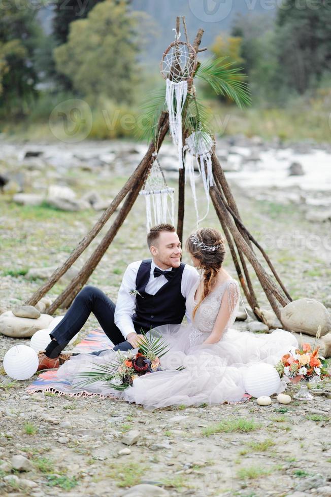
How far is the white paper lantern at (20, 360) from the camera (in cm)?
438.3
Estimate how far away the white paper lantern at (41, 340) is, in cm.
482.4
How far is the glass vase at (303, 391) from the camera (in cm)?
402.7
